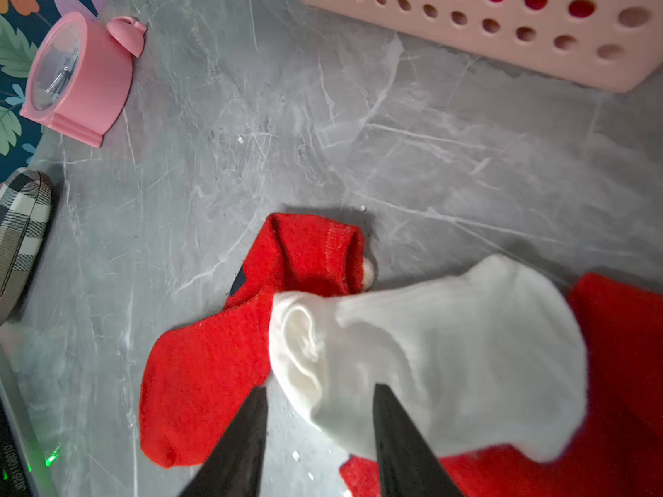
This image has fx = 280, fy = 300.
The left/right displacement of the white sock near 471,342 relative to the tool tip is 6 centimeters to the right.
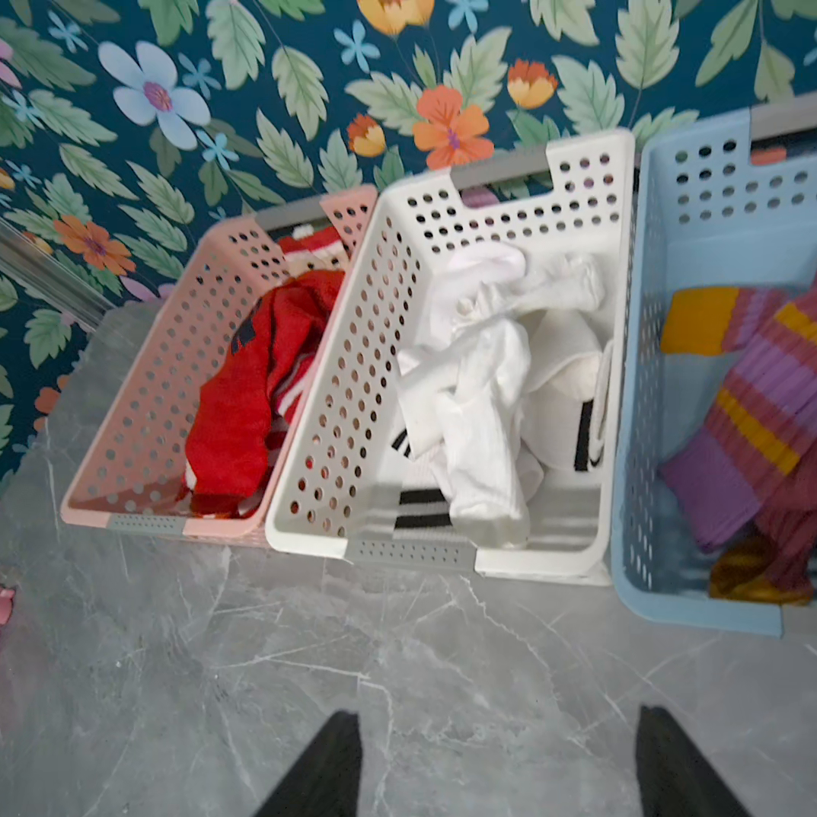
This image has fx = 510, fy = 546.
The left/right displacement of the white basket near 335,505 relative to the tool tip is 11 centimeters to the left.
